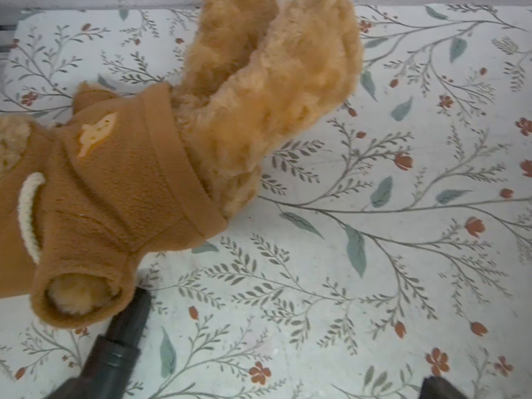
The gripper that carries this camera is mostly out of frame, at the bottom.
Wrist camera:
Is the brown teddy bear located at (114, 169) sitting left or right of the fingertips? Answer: Left, no doubt.
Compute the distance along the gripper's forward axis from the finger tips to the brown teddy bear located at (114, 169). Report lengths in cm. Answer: Roughly 12.6 centimetres ahead of the tips.
